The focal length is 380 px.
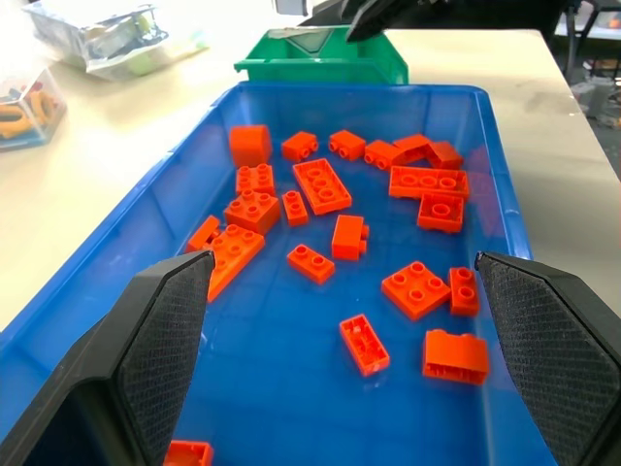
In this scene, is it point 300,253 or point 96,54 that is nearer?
point 300,253

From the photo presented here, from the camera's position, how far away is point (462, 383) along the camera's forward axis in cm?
19.2

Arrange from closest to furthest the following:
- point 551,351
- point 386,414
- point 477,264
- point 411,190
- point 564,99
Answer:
point 551,351 < point 477,264 < point 386,414 < point 411,190 < point 564,99

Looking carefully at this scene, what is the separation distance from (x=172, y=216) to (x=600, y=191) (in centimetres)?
33.7

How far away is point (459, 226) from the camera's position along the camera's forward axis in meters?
0.259

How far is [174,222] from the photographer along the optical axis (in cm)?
26.8

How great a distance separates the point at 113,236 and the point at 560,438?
21.6 cm

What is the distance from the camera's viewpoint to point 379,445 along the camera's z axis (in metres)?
0.177

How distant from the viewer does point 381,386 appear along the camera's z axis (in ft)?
0.640

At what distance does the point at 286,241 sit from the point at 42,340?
15.4cm

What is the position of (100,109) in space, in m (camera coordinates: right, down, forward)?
(-0.280, -0.172, 0.509)

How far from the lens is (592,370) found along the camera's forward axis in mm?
60

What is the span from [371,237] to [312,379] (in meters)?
0.111

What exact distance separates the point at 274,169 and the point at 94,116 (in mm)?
308

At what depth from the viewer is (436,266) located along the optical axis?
0.248 meters

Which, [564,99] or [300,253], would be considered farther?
[564,99]

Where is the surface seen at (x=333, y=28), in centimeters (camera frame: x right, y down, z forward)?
(2.8, -23.6, 42.9)

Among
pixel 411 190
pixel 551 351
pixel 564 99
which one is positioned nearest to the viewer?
pixel 551 351

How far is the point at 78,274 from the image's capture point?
19.1 cm

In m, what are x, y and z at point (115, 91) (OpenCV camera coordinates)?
(-0.279, -0.210, 0.549)

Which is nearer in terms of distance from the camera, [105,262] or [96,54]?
[105,262]

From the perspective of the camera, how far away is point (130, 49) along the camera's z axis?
1.840 feet

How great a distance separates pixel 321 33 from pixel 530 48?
361 millimetres
